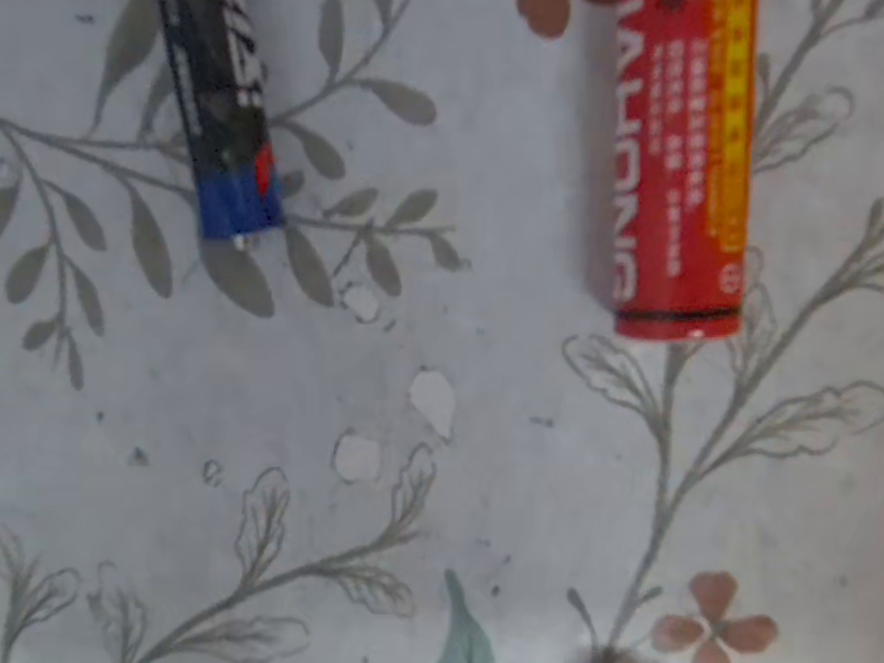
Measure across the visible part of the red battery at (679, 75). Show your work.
Actual size ≈ 1.3 cm
Edge pixels: (617, 73), (751, 78)
Size in the image = sqrt((751 - 617)^2 + (78 - 73)^2) = 134 px
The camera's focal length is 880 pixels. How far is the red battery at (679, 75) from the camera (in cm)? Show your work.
Depth = focal length * actual size / size in the image = 880 * 1.3 / 134 = 8.5 cm
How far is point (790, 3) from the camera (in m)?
0.097
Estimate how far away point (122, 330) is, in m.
0.113
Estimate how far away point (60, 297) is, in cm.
11.3
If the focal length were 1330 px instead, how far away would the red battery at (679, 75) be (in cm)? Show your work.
Depth = focal length * actual size / size in the image = 1330 * 1.3 / 134 = 12.9 cm
